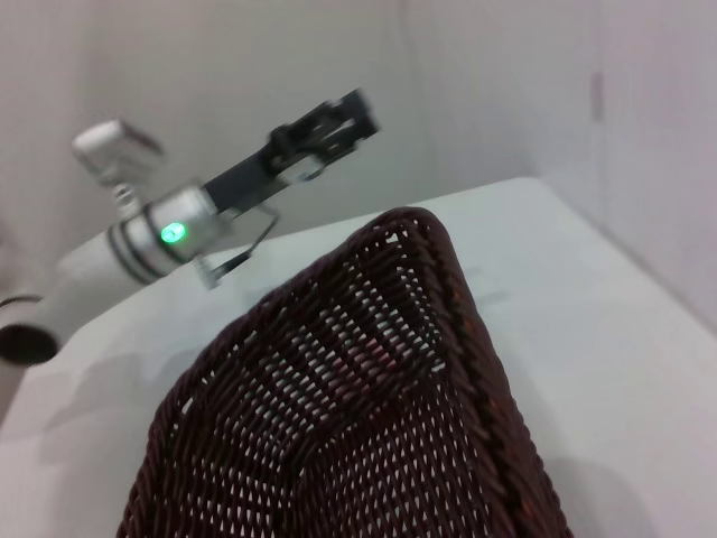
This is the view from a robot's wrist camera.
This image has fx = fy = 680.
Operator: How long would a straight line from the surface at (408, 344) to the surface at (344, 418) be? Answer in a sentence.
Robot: The distance is about 7.3 cm.
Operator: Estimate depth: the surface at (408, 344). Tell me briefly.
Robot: 50.6 cm, roughly.
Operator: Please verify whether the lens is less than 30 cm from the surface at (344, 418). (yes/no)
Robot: no
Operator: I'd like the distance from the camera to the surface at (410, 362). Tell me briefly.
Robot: 51.0 cm, roughly.
